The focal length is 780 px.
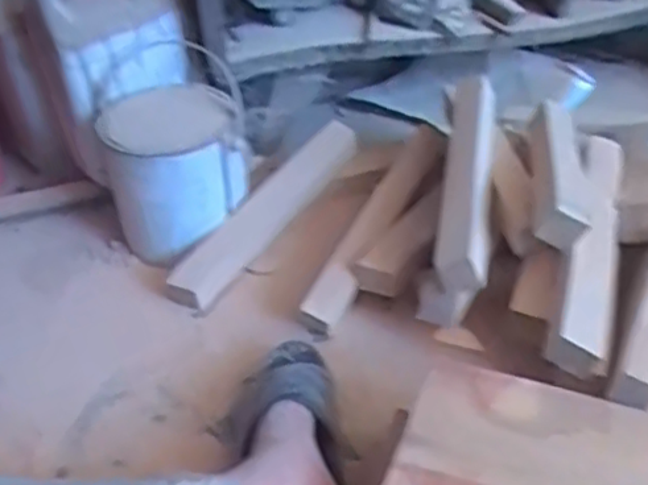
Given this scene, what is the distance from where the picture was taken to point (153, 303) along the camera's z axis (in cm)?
98.5

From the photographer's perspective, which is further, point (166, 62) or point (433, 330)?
point (166, 62)

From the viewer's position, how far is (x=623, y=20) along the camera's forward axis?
1.14 meters

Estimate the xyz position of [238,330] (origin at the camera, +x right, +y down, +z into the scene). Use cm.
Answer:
(-10.9, 11.2, 99.8)

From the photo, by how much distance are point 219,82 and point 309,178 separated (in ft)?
0.60

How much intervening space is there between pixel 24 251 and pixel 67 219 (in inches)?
2.86

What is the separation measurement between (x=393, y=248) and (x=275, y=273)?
0.17 meters

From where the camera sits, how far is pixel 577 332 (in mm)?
743

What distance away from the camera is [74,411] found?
91.1 centimetres

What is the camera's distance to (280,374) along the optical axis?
2.726 feet

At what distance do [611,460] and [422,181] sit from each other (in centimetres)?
45.3

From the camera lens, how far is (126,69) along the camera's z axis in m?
1.01

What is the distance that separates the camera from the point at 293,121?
1.19 m

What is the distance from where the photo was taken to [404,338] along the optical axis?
0.91 meters

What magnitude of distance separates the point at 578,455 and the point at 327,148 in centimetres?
55.3

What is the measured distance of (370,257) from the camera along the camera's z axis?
3.034 ft

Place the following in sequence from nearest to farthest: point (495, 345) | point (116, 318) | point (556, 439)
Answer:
point (556, 439) < point (495, 345) < point (116, 318)

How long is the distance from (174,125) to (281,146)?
22.0 cm

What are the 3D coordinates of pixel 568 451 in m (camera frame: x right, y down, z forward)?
(0.204, 0.175, 0.650)

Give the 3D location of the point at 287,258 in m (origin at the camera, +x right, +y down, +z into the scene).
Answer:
(-0.049, 0.022, 1.037)

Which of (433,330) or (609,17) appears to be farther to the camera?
(609,17)

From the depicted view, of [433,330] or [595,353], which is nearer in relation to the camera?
[595,353]

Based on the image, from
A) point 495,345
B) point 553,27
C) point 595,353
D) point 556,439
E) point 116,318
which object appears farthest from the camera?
point 553,27
